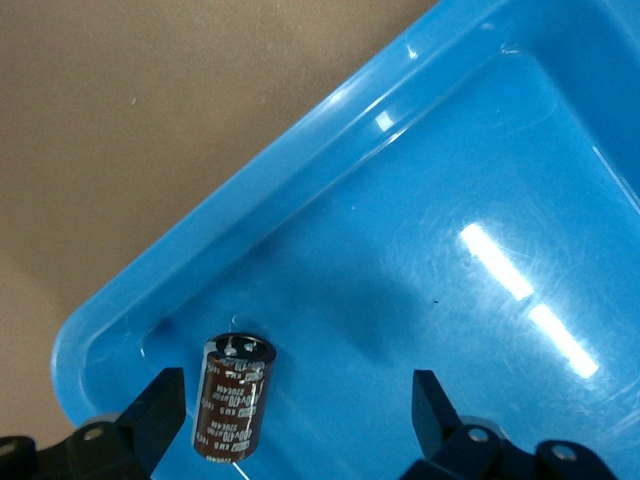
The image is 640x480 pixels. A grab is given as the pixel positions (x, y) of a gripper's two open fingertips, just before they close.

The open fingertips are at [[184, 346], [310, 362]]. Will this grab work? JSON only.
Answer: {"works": true}

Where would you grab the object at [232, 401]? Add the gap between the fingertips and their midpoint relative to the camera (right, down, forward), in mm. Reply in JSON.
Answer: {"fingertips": [[188, 372], [296, 395]], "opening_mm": 51, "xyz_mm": [-37, 64, 176]}

